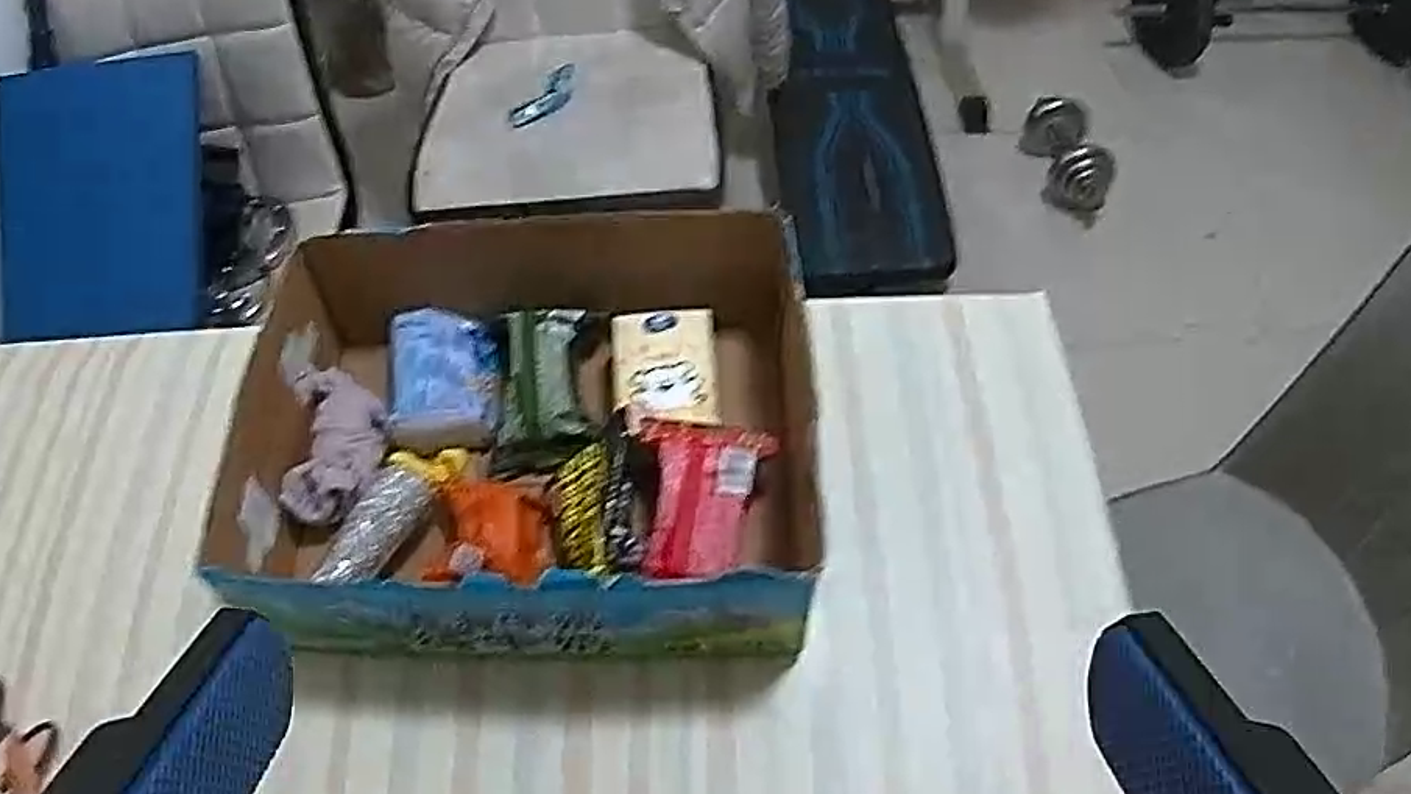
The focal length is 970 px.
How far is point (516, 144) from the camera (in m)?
1.265
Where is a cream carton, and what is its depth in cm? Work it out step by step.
Location: (668, 365)
Edges: (611, 373), (716, 365)
Apparent span = sqrt((716 - 611)^2 + (373 - 365)^2) = 105 px
Real span: about 6.4 cm
Distance = focal length * real span / apparent span = 970 * 6.4 / 105 = 59.1 cm
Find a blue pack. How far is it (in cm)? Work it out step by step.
Location: (442, 362)
Edges: (390, 379), (499, 379)
Apparent span = 499 - 390 = 109 px
Real span: about 7.2 cm
Distance = focal length * real span / apparent span = 970 * 7.2 / 109 = 64.1 cm
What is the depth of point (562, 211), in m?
1.200
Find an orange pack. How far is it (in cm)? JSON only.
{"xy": [496, 526], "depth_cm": 52.8}
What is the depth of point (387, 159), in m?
1.809
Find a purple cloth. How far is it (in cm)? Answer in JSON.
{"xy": [340, 448], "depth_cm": 56.6}
